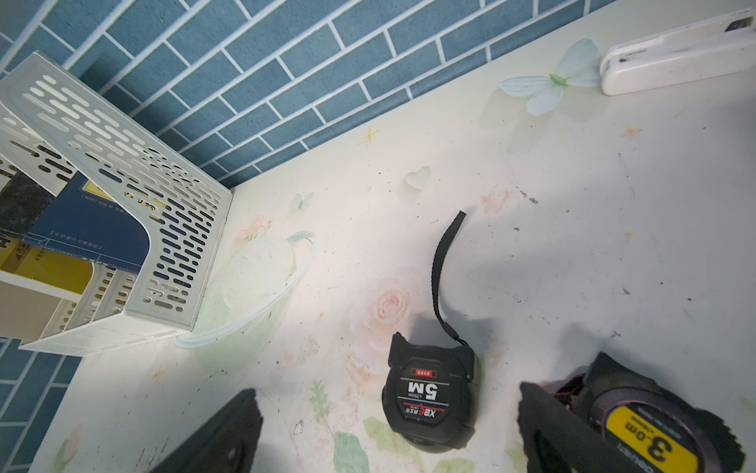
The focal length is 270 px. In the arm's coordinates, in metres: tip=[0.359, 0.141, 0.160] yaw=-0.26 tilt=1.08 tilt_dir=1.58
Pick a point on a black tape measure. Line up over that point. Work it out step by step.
Black tape measure: pixel (429, 395)
Spot straight below the gripper: (455, 409)
Error right in the image ≈ -0.018 m
Error up in the image ≈ 0.009 m
Image right, in the arm's axes = (cos(yaw), sin(yaw)) = (cos(-0.26), sin(-0.26)) = (0.966, -0.257)
Image up, in the arm's axes = (-sin(yaw), cos(yaw)) = (0.257, 0.966)
Move = error right · image right + error up · image up = -0.018 · (0.966, -0.257) + 0.009 · (0.257, 0.966) = (-0.015, 0.013) m
New position = tip + move = (0.359, 0.141) + (-0.015, 0.013) = (0.344, 0.154) m
Distance to move = √((-0.015)² + 0.013²) = 0.01985 m
Lined up before the move (within 0.02 m)? 0.01985 < 0.02, so yes
